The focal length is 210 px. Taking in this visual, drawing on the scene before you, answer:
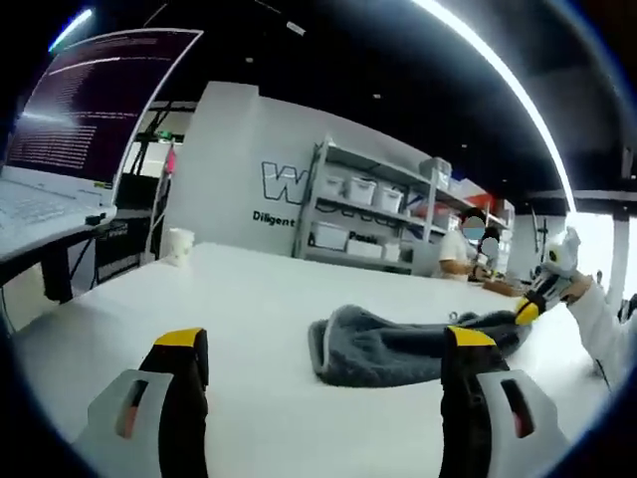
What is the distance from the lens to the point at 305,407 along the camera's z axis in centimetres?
13.9

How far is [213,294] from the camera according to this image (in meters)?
0.342

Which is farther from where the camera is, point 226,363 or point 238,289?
point 238,289

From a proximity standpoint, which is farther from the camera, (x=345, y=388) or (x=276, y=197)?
(x=276, y=197)

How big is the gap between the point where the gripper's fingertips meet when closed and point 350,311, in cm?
19.5

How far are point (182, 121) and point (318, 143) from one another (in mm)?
2283

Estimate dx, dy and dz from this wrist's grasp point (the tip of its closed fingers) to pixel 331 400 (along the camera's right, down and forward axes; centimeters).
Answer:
(1.1, 9.9, 2.9)

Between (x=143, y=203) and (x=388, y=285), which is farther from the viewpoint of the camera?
(x=143, y=203)

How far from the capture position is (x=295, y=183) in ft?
8.537

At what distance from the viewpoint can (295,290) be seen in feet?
1.620

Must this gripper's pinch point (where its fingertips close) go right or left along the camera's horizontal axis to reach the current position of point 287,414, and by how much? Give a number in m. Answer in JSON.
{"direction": "left", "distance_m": 0.026}

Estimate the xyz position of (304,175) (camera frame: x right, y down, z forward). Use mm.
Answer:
(-240, -809, 2625)

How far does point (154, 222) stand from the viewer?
73.10 inches

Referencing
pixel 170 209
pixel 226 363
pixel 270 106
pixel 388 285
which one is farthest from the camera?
pixel 270 106

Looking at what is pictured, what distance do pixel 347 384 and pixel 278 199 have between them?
253.5 cm

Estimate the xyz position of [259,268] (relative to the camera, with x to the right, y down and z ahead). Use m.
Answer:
(-0.197, 0.091, 0.630)

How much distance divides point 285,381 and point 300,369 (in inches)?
1.13

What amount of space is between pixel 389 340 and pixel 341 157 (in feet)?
7.894

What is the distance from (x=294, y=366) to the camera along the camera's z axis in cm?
19.9

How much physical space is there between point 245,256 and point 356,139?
8.693 feet

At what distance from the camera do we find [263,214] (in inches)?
99.13

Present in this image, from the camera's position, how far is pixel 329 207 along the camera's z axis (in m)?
2.754

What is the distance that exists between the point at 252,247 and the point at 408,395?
2521 millimetres

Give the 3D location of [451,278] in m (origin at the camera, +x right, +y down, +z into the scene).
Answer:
(0.975, 0.299, 1.369)

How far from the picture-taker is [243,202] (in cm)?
242.2

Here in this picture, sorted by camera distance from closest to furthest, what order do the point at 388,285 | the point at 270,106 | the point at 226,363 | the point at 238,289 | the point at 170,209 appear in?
the point at 226,363, the point at 238,289, the point at 388,285, the point at 170,209, the point at 270,106

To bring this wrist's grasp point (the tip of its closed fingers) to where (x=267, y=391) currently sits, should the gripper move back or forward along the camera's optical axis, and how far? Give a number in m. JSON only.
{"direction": "forward", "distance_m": 0.025}
